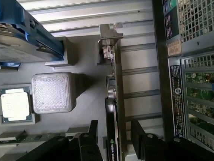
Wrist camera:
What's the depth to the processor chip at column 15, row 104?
The camera is 22.6cm from the processor chip at column 15, row 104.
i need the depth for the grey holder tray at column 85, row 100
24.3cm.
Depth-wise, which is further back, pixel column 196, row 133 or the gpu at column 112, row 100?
It would be pixel column 196, row 133.
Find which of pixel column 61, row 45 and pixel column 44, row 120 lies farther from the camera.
Pixel column 44, row 120 is the more distant one.
